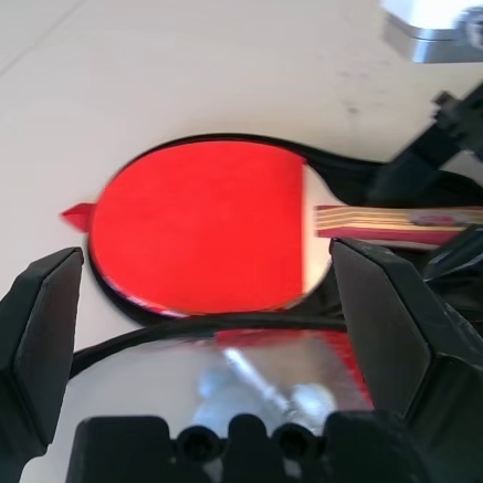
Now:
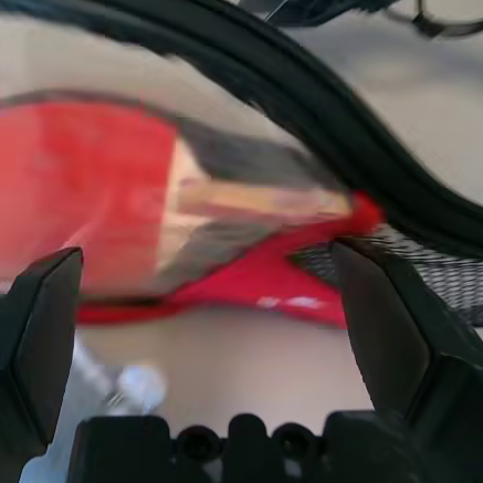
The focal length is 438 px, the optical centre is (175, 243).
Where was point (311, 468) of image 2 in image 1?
on the gripper
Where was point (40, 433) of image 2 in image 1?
on the gripper
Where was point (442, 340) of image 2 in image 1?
on the gripper
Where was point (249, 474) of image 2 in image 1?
on the gripper
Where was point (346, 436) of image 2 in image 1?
on the gripper
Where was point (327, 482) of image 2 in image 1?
on the gripper
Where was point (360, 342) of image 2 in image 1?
on the gripper
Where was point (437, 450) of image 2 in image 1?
on the gripper
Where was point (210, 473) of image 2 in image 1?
on the gripper
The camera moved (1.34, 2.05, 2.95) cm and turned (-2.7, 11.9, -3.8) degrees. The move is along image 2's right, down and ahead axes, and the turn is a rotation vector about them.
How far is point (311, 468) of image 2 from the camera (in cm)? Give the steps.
Match in image 1: it moves with the camera, so can't triangulate
Depth by eye ~ 5.7 cm
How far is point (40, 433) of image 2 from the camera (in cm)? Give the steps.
Match in image 1: it moves with the camera, so can't triangulate
Depth by eye ~ 8.6 cm
